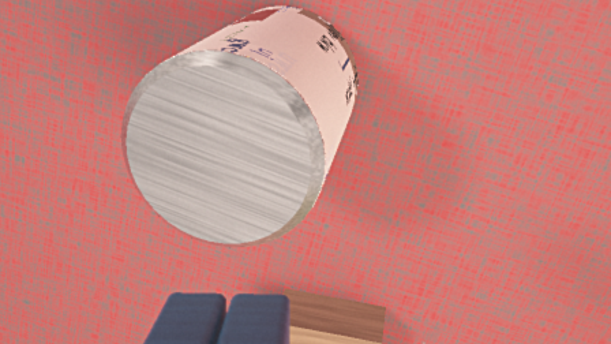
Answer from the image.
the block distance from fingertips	0.212 m
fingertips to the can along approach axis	0.084 m
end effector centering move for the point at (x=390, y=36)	right: 0.053 m, up: 0.055 m
